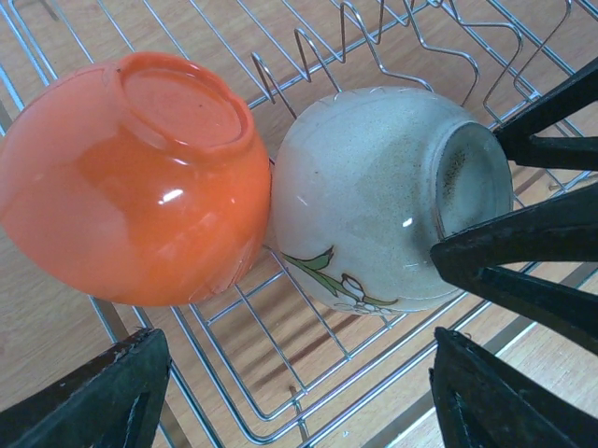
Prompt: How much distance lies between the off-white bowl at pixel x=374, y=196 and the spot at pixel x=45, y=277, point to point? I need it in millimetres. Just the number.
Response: 231

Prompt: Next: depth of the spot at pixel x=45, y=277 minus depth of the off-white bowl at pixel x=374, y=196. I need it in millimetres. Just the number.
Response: 111

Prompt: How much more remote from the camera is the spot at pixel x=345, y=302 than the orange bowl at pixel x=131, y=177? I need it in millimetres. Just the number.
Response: 35

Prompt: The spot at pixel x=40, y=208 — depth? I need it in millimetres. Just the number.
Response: 124

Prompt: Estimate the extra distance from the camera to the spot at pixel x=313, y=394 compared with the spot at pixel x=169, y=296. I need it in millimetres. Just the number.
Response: 83

